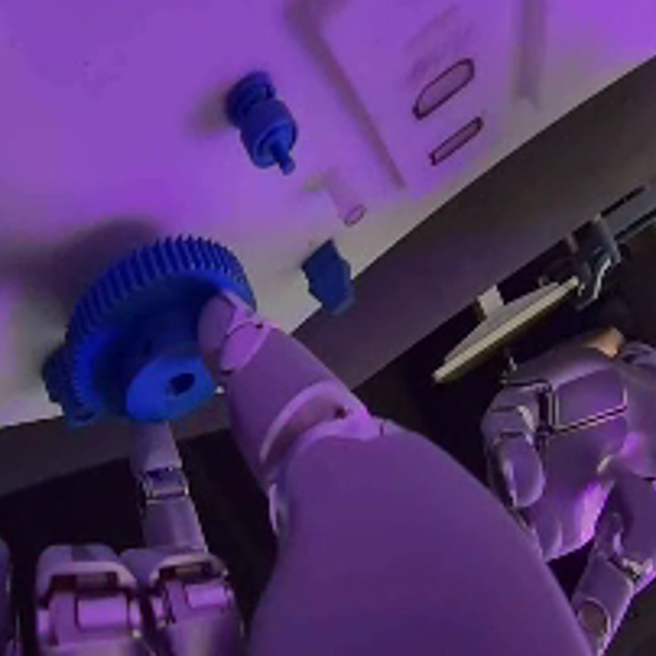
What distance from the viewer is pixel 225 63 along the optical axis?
3.91 inches

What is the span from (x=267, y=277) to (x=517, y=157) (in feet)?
0.52

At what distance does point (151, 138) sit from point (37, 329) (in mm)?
65

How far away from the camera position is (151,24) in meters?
0.08

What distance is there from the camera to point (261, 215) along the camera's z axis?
161 millimetres

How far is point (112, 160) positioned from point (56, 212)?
0.057 ft

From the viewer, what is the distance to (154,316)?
123 millimetres

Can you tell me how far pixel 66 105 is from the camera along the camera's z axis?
0.08 metres

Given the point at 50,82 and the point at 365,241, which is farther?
the point at 365,241

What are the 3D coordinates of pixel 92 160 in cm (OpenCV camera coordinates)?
(-5.3, -3.5, 9.5)

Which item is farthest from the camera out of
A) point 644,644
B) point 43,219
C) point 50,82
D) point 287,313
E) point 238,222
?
point 644,644

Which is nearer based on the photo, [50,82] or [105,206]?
[50,82]

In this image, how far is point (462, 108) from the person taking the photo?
0.525 feet

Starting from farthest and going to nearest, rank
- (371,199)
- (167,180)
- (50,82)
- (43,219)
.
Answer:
(371,199) → (167,180) → (43,219) → (50,82)

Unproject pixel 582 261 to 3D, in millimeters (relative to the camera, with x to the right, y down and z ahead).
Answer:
(795, -210, 1296)

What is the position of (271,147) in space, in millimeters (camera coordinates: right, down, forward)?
(-13, -37, 109)

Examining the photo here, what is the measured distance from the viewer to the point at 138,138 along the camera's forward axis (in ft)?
0.33

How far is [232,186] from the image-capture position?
13.7cm

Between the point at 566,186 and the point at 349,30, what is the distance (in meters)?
0.32

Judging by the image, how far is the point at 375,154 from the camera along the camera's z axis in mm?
170

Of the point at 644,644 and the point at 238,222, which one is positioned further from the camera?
the point at 644,644

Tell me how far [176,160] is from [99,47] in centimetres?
4.0

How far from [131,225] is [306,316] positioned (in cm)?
16.7
